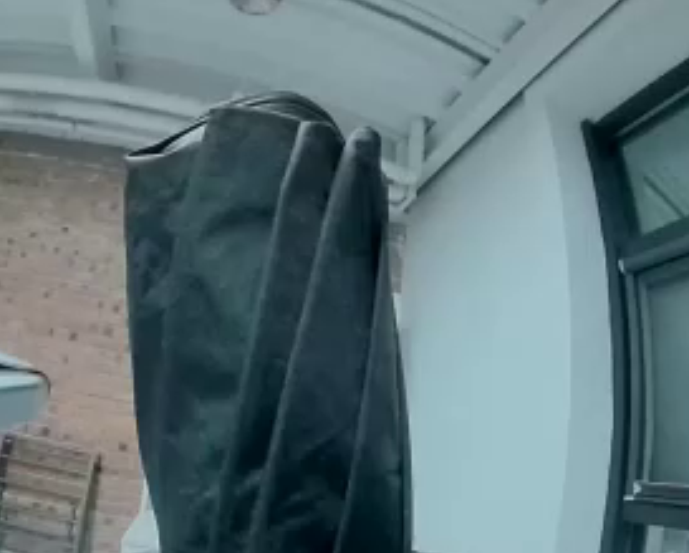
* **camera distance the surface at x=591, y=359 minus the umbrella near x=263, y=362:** 104.3 cm
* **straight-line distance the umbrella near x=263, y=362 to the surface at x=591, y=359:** 134.4 cm
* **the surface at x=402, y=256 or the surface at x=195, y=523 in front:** the surface at x=195, y=523
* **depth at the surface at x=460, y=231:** 182.8 cm
